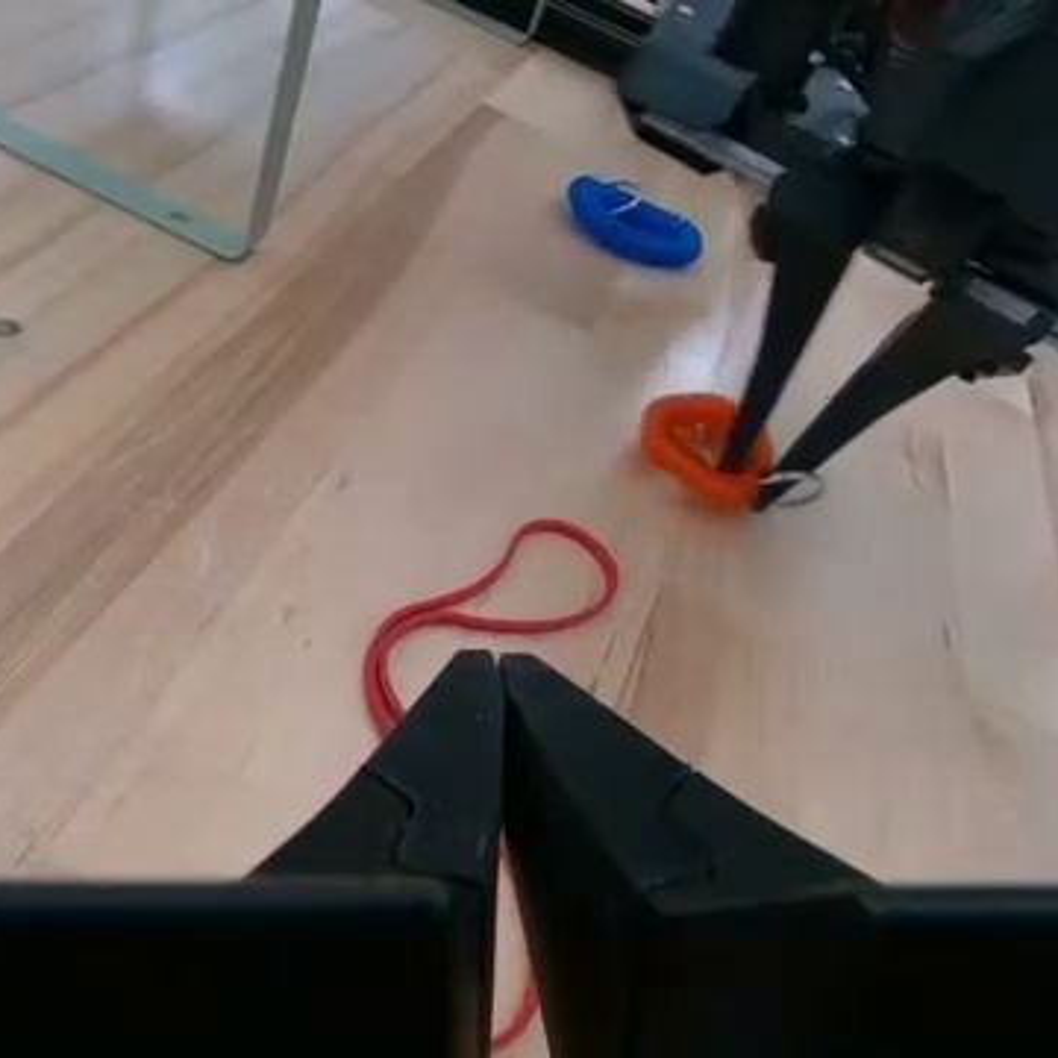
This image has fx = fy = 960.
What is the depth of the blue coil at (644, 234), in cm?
39.5
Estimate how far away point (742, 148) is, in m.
0.270
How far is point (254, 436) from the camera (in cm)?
24.8
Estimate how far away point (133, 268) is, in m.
0.280
